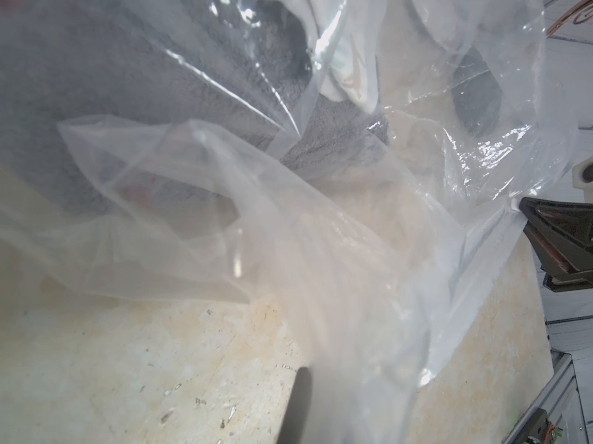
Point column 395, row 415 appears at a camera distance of 26.2 centimeters.
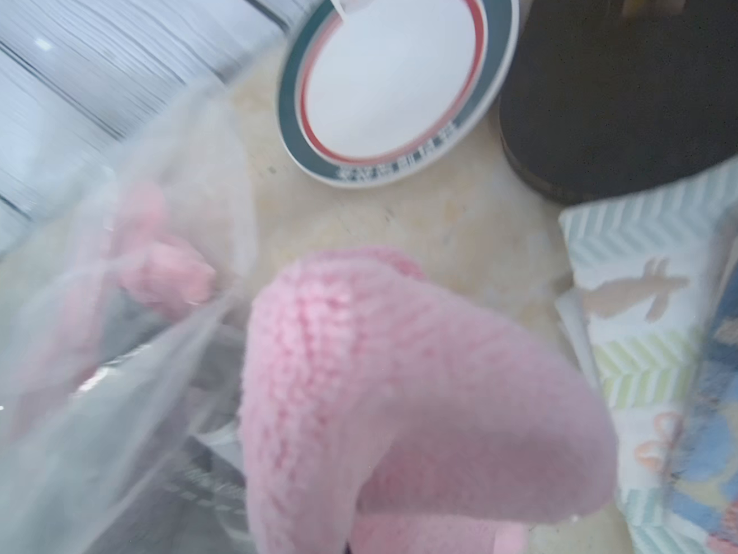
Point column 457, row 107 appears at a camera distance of 24.7 centimeters.
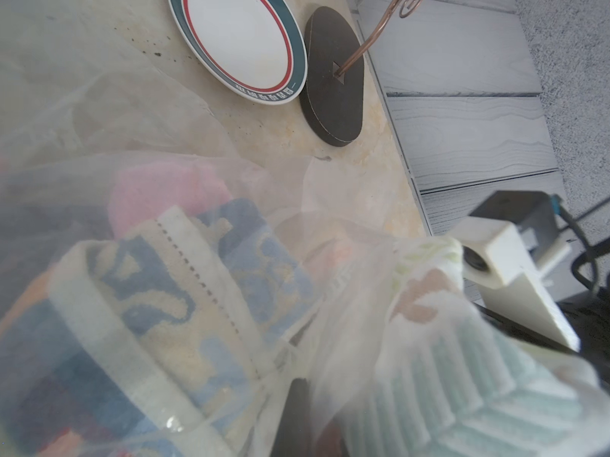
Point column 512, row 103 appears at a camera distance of 46.2 centimeters.
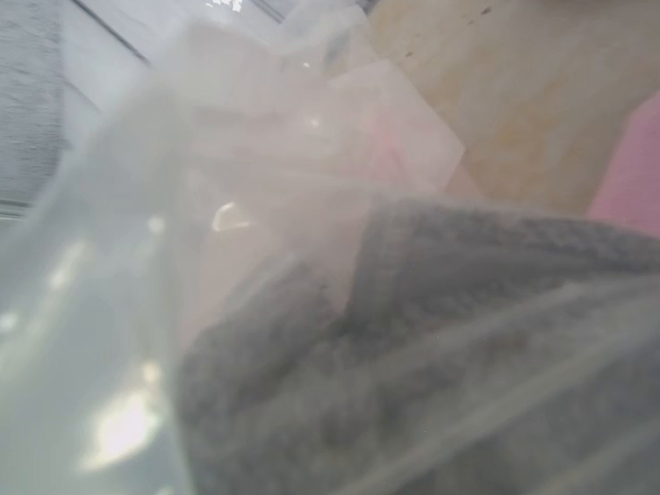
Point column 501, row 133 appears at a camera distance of 23.5 centimeters.
